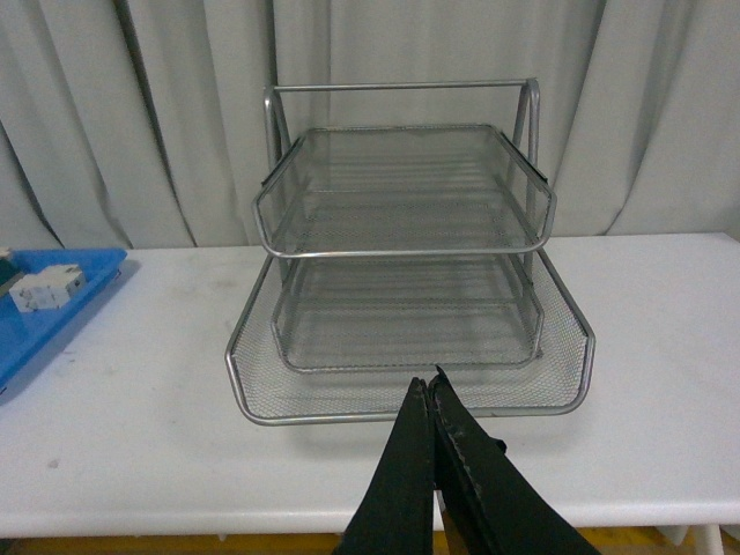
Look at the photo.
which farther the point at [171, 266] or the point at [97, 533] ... The point at [171, 266].
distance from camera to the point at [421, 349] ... 518 millimetres.
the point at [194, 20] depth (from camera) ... 567 millimetres.
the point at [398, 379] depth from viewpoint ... 477 millimetres.
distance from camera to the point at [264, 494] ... 370 millimetres.
